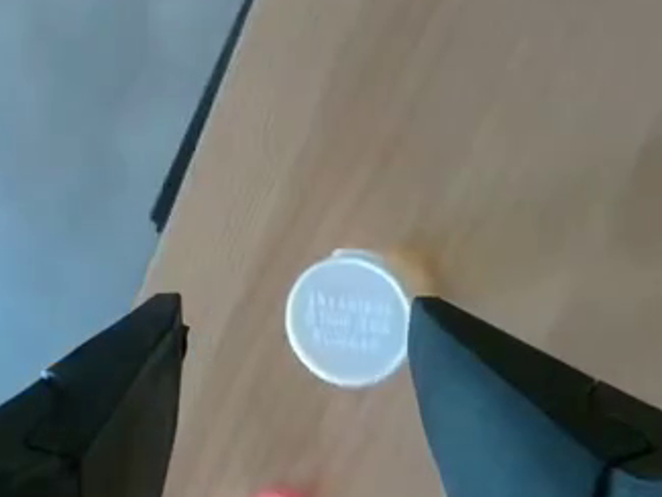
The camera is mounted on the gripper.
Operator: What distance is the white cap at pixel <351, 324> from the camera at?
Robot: Around 0.133 m.
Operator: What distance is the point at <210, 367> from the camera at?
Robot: Around 0.208 m.
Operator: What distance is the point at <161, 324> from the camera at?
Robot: Around 0.090 m.
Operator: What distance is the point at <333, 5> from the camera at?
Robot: Around 0.189 m.
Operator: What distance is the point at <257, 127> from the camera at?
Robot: Around 0.198 m.
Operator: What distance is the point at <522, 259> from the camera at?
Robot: Around 0.183 m.
